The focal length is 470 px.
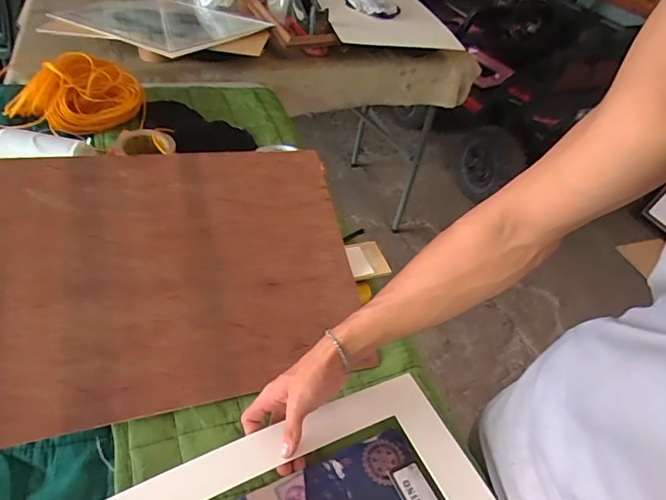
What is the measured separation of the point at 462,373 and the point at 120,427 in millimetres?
1225

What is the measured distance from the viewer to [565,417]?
0.429 m

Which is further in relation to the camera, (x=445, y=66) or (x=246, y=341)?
(x=445, y=66)

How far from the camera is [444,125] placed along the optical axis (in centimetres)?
245.8

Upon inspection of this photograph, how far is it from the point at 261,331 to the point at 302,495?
7.77 inches

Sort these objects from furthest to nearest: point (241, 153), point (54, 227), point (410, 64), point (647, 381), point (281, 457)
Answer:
point (410, 64) > point (241, 153) > point (54, 227) > point (281, 457) > point (647, 381)

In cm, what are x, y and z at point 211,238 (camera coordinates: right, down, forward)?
(-16.7, -1.6, 63.4)

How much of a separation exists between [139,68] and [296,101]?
419 mm

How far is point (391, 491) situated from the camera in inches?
20.31

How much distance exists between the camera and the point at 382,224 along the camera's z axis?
2.043 m

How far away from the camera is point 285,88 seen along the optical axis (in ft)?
4.163

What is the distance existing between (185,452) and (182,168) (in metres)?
0.379

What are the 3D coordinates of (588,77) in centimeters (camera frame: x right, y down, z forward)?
(99.8, -67.5, 187.3)

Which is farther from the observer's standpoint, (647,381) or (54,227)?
(54,227)

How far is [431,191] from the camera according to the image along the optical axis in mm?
2227

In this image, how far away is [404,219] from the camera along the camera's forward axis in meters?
2.096

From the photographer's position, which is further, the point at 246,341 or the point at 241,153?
the point at 241,153

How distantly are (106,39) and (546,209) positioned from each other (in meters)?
1.120

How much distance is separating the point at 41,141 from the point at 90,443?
0.526 metres

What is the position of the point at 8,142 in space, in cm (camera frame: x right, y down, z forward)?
(-53.9, -17.9, 75.4)

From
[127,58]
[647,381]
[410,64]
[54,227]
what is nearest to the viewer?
[647,381]

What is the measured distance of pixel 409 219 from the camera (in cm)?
210.1

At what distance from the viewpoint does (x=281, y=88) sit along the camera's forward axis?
4.142 feet
